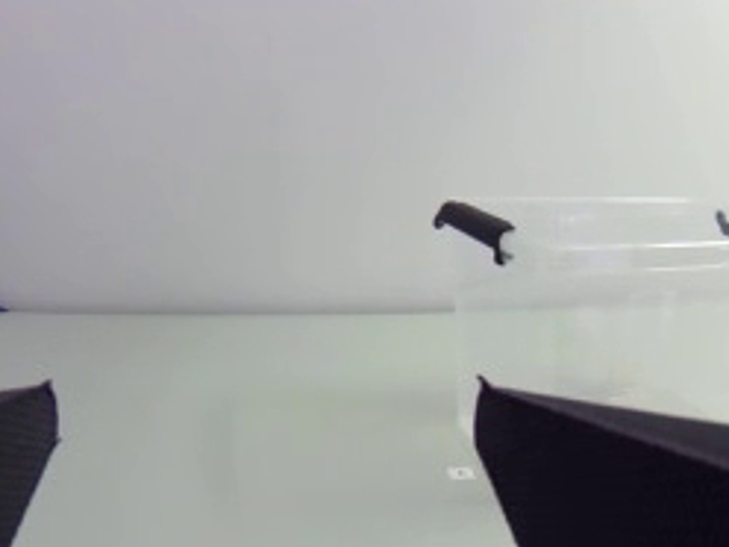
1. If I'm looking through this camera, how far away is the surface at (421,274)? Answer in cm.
82.6 cm
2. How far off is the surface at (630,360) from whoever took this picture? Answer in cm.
40.1 cm
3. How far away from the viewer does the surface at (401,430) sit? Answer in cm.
52.3 cm
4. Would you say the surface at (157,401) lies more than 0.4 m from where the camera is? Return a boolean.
true
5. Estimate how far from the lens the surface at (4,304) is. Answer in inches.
29.7 in
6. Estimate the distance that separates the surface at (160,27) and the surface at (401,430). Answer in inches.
20.3 in
